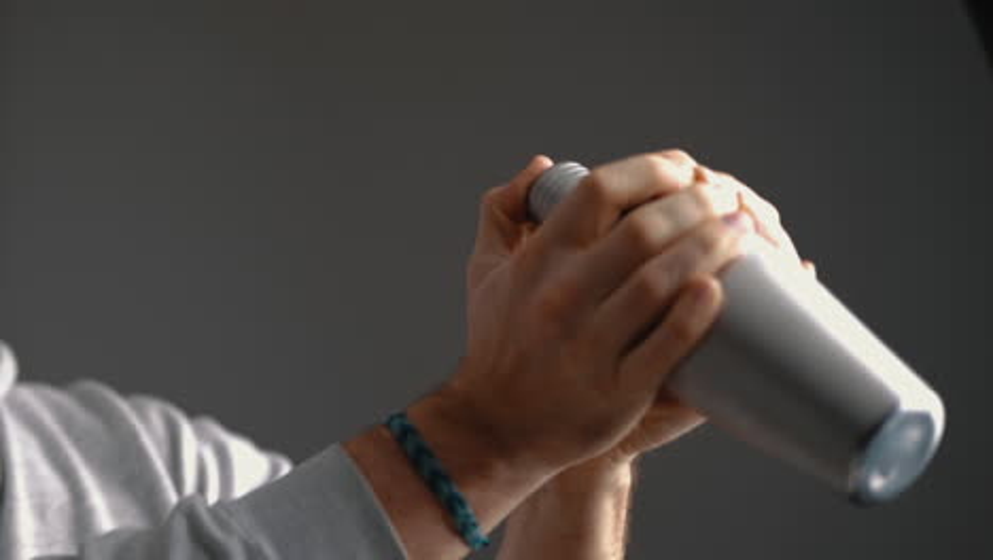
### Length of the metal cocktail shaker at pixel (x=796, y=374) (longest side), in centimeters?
about 19.6 cm

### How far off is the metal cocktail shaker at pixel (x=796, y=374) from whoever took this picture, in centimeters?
about 75.4 cm

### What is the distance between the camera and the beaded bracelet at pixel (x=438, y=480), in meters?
about 0.852 m

